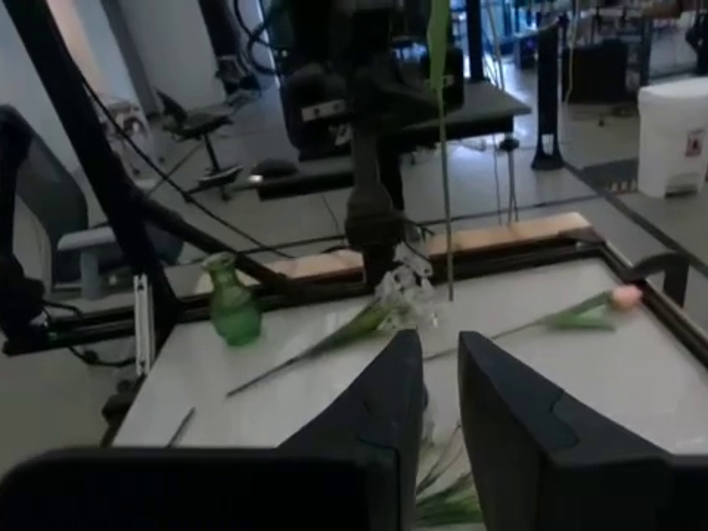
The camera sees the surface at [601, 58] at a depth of 444 cm.
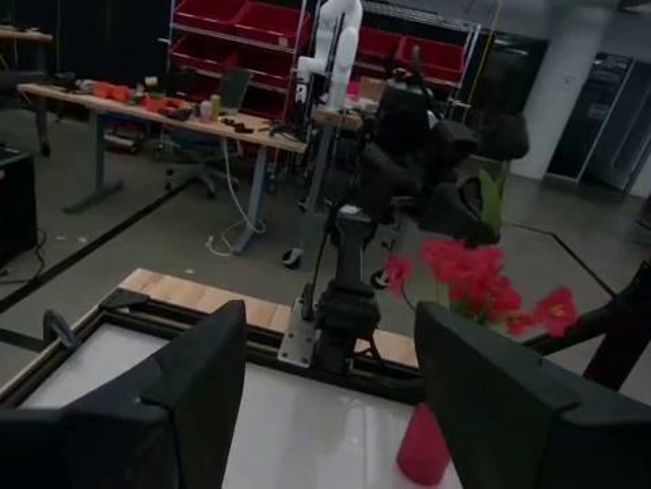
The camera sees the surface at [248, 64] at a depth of 393 cm.
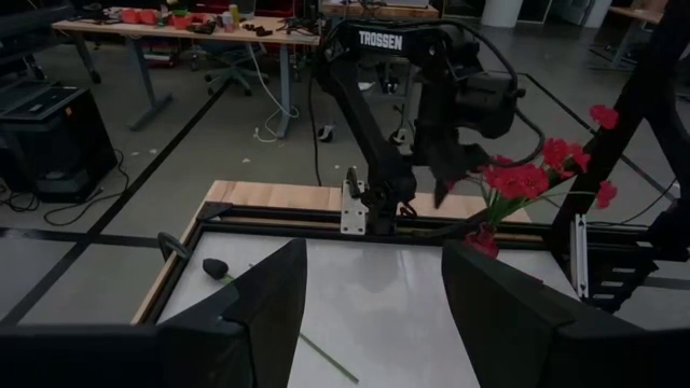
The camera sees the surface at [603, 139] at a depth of 57 cm.
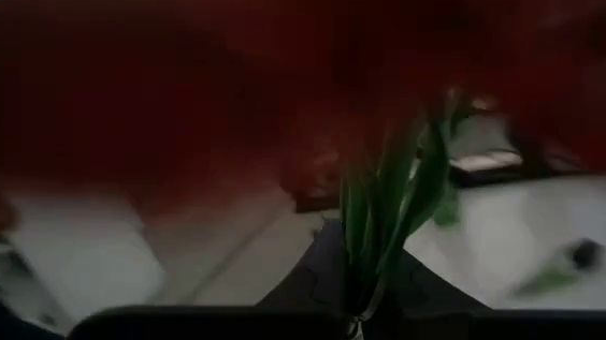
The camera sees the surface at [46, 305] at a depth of 277 cm.
